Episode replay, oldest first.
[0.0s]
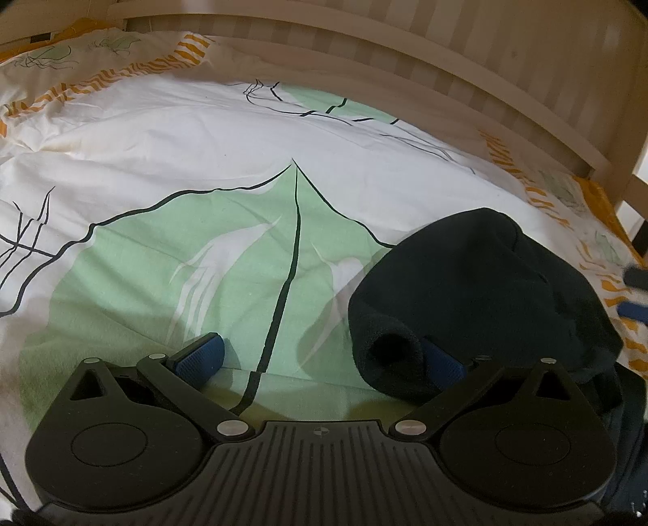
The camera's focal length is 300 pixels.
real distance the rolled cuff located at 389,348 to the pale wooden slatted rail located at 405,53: 0.78 m
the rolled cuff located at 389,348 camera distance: 0.12 m
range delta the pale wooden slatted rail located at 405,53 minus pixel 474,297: 0.45 m
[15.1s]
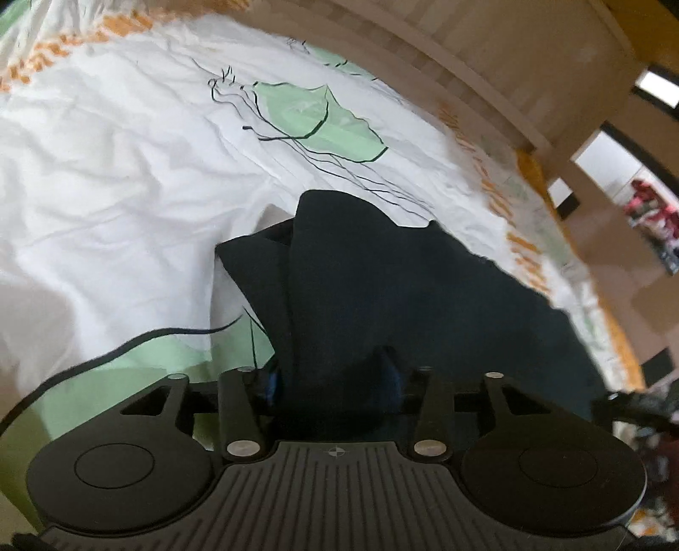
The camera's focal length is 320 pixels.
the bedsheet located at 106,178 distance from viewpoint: 0.15 m
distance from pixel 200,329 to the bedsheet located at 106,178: 0.12 m
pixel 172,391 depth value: 0.08 m
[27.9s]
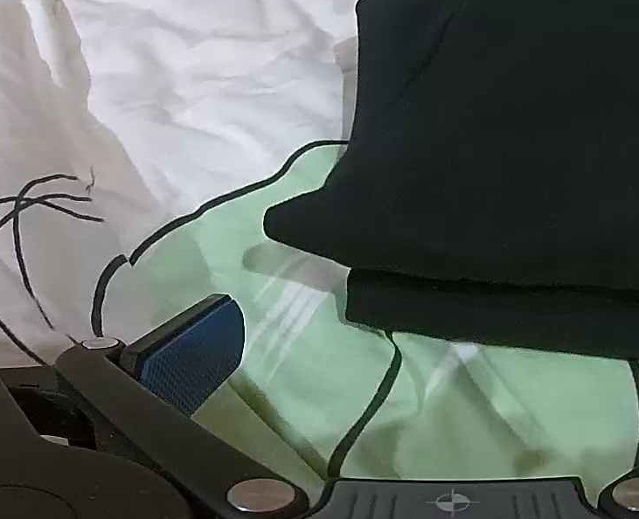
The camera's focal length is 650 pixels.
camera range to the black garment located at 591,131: 0.21 m
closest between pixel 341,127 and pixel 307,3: Pixel 341,127
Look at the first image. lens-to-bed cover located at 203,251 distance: 0.14 m
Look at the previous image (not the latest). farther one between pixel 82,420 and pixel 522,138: Pixel 522,138
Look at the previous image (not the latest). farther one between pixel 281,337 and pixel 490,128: Pixel 490,128
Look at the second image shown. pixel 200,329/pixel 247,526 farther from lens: Pixel 200,329
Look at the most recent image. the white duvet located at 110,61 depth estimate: 0.39 m
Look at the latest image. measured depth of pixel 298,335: 0.25 m
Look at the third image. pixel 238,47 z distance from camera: 0.37 m
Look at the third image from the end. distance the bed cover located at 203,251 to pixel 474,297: 0.15 m
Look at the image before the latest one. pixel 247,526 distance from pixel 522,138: 1.44 m
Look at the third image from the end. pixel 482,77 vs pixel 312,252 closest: Pixel 312,252
